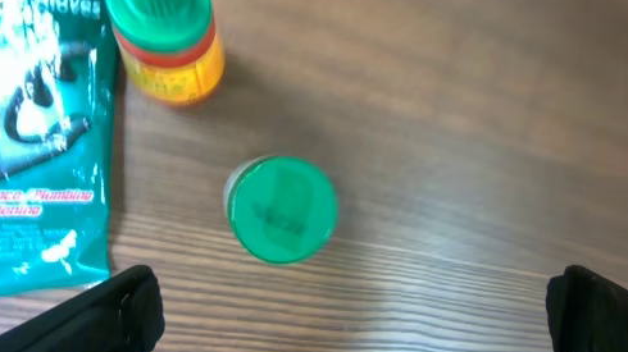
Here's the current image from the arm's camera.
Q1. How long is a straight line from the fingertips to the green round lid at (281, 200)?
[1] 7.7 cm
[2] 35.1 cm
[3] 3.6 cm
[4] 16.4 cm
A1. 4

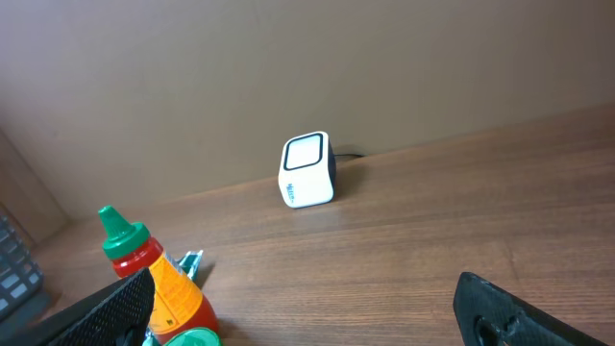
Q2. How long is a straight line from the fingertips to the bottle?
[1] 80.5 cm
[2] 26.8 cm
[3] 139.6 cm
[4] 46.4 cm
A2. 2

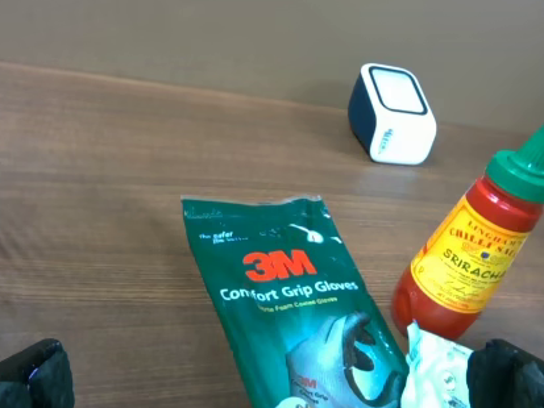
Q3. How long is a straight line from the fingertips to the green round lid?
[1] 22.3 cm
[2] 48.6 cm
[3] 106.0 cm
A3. 1

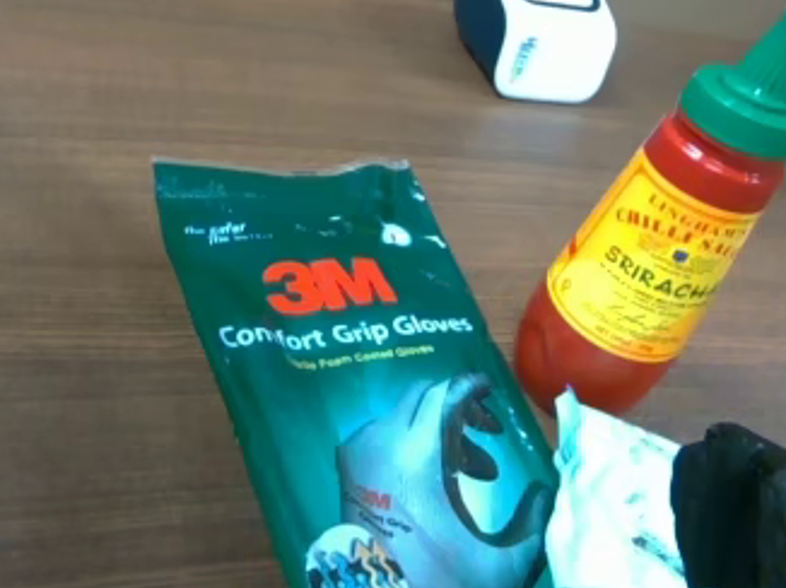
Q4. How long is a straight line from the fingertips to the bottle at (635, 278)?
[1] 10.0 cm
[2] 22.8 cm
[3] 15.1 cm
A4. 2

